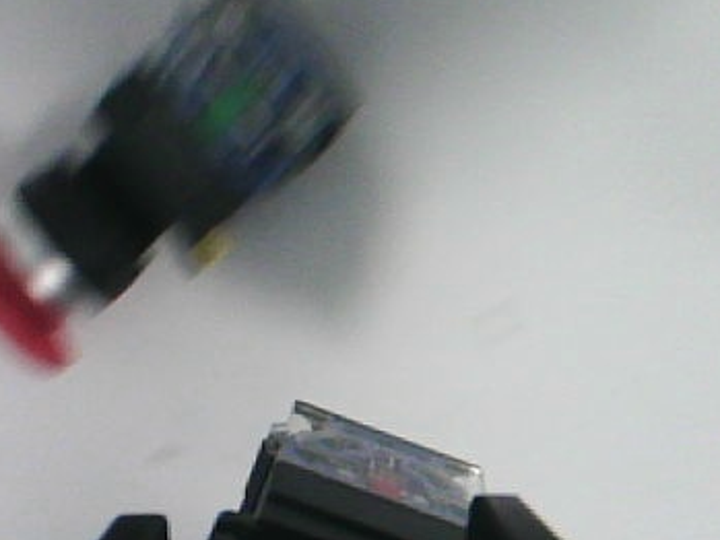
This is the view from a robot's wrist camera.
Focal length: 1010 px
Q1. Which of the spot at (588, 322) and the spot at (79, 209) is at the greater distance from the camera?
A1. That's the spot at (588, 322).

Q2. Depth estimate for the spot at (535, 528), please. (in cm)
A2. 10.5 centimetres or so.

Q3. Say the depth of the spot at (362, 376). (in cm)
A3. 23.9 centimetres from the camera.

